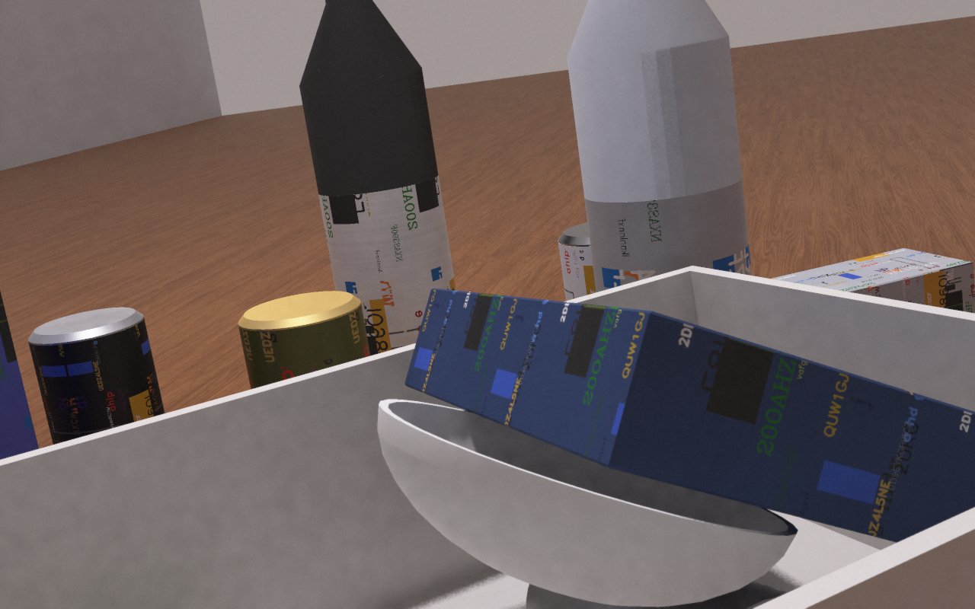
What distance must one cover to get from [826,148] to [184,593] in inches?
58.17

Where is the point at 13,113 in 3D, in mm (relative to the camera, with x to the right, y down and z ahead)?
(-1611, -648, 4067)

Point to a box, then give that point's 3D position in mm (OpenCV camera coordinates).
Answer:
(701, 410), at (58, 29, 326)

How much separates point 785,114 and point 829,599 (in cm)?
212.1

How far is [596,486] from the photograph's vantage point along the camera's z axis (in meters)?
0.442

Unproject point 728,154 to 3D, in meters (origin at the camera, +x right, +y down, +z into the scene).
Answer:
(0.129, -0.080, 0.638)

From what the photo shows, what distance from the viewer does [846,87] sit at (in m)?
2.638

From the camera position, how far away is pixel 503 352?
0.413m

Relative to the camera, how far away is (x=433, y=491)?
339mm

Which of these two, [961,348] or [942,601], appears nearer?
[942,601]

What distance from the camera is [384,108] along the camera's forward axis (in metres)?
0.818

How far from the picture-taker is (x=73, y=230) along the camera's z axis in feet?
7.001

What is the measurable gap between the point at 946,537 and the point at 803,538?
0.898ft

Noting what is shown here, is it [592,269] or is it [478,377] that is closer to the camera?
[478,377]

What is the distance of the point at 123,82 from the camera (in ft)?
15.511

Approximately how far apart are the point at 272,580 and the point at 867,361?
27.7 cm

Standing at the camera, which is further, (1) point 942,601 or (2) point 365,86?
(2) point 365,86

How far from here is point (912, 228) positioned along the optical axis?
1180 millimetres
